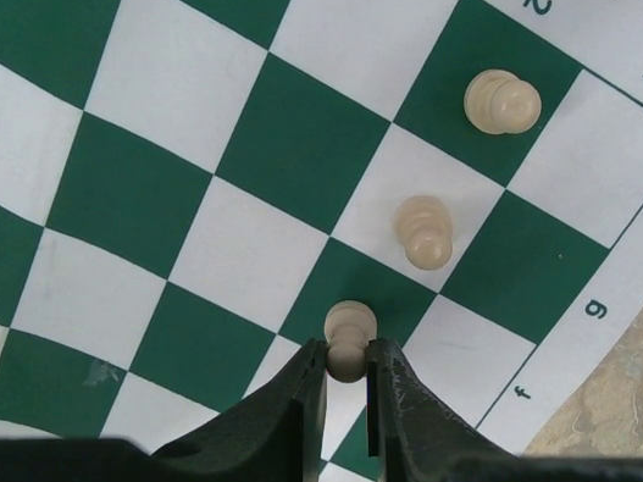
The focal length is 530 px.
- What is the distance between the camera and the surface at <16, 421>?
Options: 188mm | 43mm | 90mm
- 188mm
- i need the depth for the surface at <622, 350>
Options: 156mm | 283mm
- 156mm
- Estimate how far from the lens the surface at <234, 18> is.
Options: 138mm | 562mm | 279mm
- 138mm
